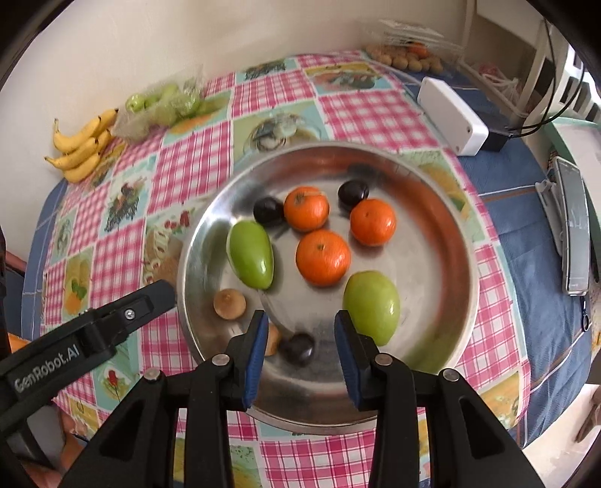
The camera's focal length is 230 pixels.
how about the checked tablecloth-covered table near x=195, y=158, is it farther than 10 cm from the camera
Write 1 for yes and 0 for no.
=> 1
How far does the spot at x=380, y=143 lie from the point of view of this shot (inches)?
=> Around 8.5 in.
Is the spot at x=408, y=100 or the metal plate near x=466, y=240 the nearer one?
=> The metal plate near x=466, y=240.
